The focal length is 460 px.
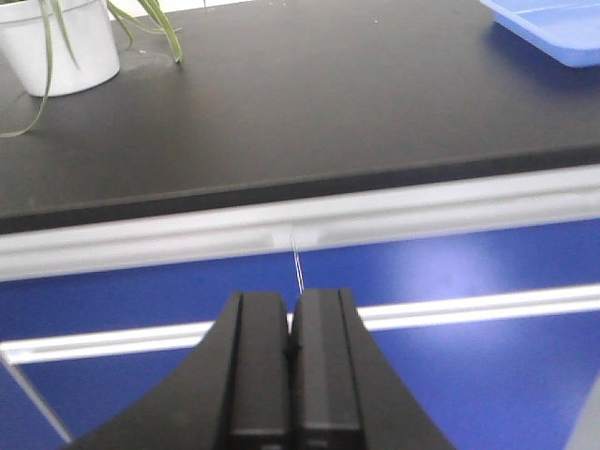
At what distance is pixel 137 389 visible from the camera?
24.33 inches

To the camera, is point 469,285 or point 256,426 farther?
point 469,285

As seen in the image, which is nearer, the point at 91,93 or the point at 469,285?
the point at 469,285

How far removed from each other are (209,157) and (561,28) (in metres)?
0.494

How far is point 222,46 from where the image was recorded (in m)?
0.743

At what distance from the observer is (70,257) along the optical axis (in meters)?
0.464

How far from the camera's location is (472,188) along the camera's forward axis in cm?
41.6

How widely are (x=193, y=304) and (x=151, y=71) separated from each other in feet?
1.186

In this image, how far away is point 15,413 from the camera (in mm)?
627

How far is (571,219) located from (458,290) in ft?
0.435

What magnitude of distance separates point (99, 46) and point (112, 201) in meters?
0.344

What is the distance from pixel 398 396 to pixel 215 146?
40.9cm

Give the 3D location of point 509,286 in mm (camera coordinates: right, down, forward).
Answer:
(241, 89, 511)

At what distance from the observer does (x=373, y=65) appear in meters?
0.588

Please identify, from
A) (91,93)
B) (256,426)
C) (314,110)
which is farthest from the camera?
(91,93)

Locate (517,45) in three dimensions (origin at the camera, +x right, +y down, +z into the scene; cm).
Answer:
(27.7, -19.5, 56.8)

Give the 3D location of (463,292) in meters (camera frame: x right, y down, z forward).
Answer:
(0.193, 0.098, 0.516)

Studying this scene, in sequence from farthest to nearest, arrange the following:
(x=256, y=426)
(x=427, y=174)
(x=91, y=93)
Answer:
(x=91, y=93) > (x=427, y=174) > (x=256, y=426)

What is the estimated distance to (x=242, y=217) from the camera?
43.1 centimetres

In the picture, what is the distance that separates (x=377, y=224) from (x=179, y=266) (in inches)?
8.21

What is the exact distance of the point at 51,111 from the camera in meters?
0.598

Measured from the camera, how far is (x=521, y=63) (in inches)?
20.63
